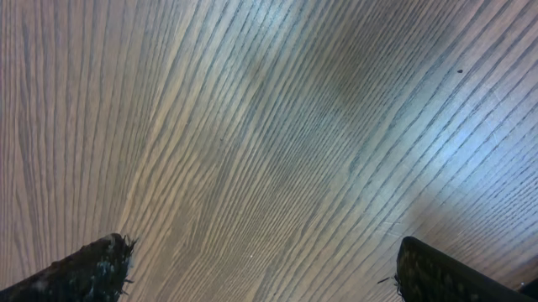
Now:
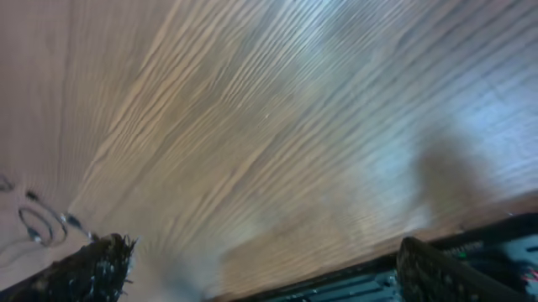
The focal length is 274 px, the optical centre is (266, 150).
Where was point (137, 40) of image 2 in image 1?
[104, 222]
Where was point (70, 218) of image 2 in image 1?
out of view
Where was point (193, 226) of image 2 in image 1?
out of view
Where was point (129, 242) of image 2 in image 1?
on the gripper
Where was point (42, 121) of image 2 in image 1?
out of view
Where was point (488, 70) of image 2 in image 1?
[436, 173]
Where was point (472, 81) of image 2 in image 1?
[427, 185]
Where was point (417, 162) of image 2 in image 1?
hidden
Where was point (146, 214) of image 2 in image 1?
out of view
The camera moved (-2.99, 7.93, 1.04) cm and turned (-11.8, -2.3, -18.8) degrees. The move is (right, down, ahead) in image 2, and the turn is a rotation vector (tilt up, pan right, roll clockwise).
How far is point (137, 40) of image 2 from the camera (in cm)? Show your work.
Same point in image 1: (104, 222)
Lens distortion: small
With the camera's turn undone = (104, 222) rotated by (11.8, 2.3, 18.8) degrees = (115, 112)
Disparity in y = 112 - 40 = 72 px
Pixels from centre = 112 - 150 = -38 px
Depth = (focal length * move down - pixels from centre * move ahead) / disparity = (274 * 7.93 - (-38) * 1.04) / 72 = (2172.82 - (-39.52)) / 72 = 2212.34 / 72 = 30.7 cm
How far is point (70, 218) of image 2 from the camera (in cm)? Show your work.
Same point in image 1: out of view, so can't triangulate
Depth by eye ≈ 62.1 cm
